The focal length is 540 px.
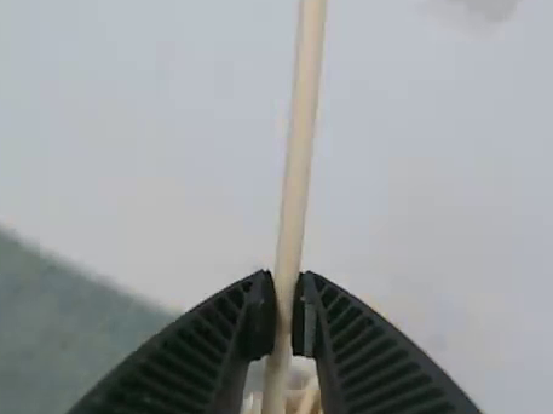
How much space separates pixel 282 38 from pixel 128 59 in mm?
125

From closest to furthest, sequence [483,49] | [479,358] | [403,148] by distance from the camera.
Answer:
[483,49] → [403,148] → [479,358]

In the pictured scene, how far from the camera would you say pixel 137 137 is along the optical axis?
465 mm

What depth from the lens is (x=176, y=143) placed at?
0.458 m

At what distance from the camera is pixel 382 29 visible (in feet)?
1.195

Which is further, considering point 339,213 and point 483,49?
point 339,213

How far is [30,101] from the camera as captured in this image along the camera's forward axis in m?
0.470

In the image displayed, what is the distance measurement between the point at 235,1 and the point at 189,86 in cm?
7.9

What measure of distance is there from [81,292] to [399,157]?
11.26 inches

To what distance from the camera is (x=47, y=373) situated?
1.344 ft

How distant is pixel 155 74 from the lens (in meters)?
0.433

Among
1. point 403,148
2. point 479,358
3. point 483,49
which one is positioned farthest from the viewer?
point 479,358

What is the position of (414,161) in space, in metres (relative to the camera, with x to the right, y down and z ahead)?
(0.104, -0.034, 0.405)

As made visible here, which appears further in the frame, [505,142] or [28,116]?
[28,116]

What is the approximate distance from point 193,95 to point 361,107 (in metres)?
0.134

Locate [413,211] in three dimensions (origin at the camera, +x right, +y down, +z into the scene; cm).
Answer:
(10.8, 0.4, 42.3)

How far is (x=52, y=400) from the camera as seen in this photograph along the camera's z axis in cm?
39.5

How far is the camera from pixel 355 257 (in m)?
0.457

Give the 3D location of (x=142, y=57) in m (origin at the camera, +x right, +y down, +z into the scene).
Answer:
(-0.104, -0.116, 0.429)

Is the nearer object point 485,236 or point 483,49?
point 483,49

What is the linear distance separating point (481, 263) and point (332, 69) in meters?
0.193

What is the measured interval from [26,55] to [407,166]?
314mm

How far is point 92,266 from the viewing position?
19.84 inches
